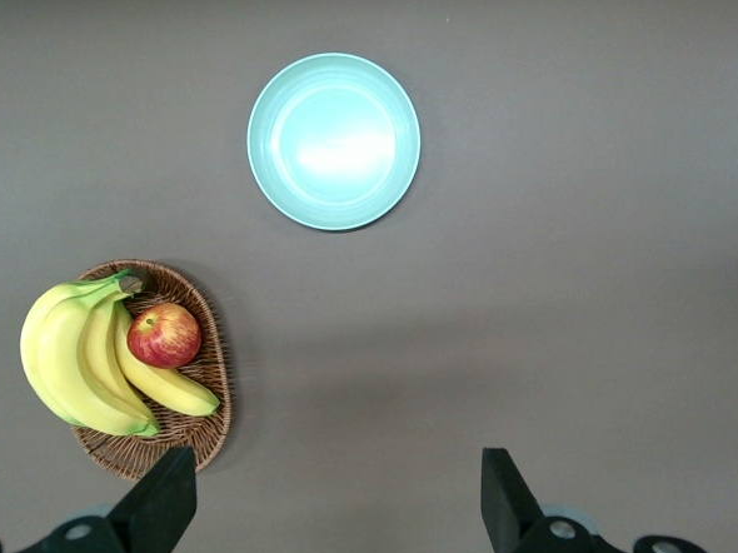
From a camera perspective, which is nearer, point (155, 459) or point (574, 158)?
point (574, 158)

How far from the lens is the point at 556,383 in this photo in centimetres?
59.5

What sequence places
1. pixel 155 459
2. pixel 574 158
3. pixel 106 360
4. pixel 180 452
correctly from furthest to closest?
pixel 155 459, pixel 574 158, pixel 106 360, pixel 180 452

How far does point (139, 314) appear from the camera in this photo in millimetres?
587

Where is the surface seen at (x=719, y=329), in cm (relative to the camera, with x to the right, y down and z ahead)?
(42.5, 6.5, 58.1)

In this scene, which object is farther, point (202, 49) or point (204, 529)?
point (204, 529)

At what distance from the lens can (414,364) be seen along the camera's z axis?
0.599 meters

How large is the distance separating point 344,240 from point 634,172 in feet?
1.156

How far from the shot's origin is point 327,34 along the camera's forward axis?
56.3 cm

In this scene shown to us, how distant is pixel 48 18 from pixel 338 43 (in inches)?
13.68

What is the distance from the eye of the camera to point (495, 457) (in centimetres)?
14.0

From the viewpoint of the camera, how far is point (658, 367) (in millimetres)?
588

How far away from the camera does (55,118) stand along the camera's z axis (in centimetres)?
58.3

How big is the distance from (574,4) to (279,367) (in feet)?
1.810

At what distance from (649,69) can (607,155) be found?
10.8cm

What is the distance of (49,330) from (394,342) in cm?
37.1

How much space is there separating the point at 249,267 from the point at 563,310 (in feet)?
1.265

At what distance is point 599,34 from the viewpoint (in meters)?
0.551

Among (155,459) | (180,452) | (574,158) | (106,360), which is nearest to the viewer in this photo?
(180,452)

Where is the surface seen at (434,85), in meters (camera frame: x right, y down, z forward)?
(0.077, -0.223, 0.564)

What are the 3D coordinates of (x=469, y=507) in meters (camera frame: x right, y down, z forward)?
(0.128, 0.294, 0.616)

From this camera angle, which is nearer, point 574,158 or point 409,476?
point 574,158

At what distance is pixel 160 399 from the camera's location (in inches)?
22.23
